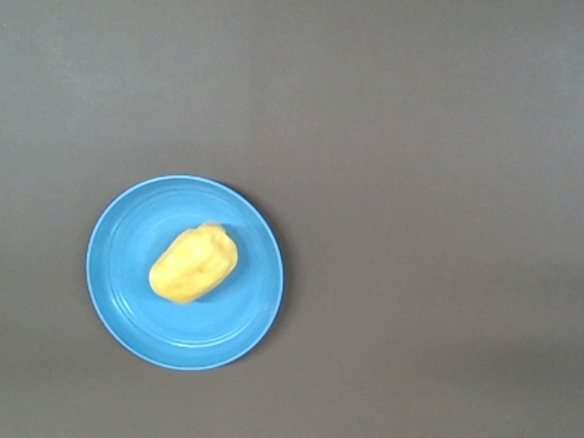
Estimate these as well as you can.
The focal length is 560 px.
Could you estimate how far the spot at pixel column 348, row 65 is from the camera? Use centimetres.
54.4 centimetres
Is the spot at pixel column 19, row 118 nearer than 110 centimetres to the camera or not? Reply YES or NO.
YES
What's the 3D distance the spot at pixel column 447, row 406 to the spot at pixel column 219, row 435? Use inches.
9.7 inches
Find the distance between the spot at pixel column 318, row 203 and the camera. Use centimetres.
56.1 centimetres
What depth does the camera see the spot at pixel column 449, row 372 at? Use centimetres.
56.7 centimetres
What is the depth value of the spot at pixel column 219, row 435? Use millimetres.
600 millimetres
